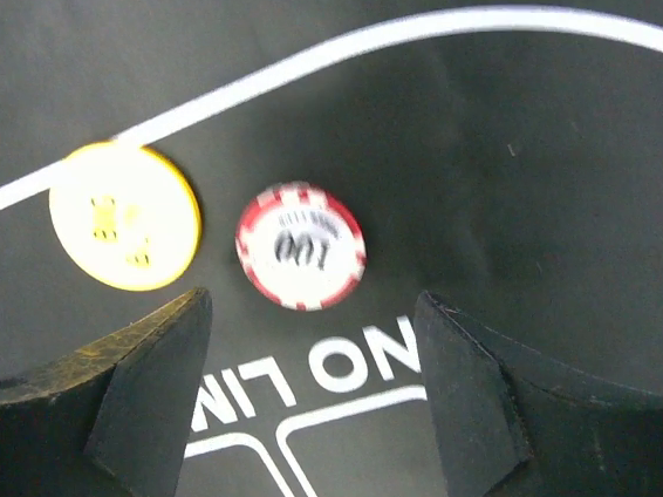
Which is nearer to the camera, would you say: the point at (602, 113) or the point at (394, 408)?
The point at (602, 113), it seems.
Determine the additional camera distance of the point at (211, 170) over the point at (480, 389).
Around 0.055 meters deeper.
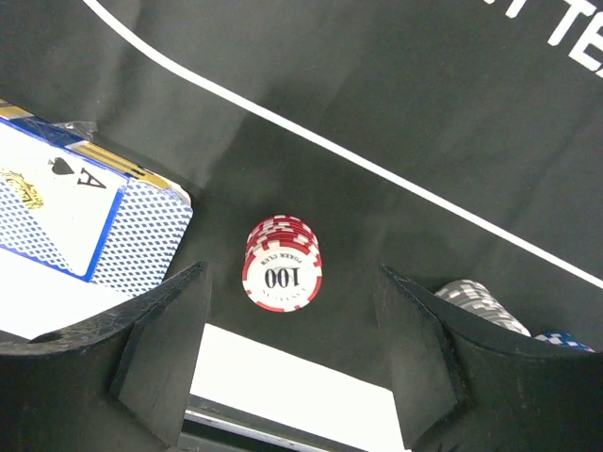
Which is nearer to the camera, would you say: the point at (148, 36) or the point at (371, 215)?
The point at (148, 36), it seems.
